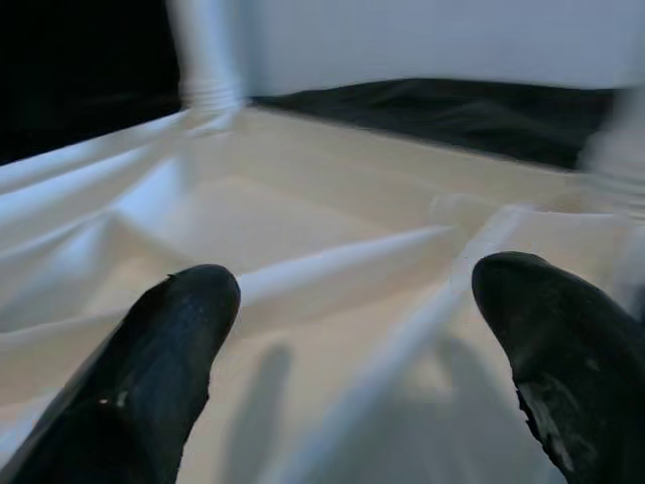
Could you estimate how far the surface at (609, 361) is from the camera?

6.1cm

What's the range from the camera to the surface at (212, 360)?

8.7cm

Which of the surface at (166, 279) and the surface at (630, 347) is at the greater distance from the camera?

The surface at (166, 279)

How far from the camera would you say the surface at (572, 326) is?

6.7cm

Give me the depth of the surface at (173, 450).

6.8cm

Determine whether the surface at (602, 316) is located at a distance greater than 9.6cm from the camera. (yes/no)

No

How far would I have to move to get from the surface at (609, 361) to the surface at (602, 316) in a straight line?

0.7cm

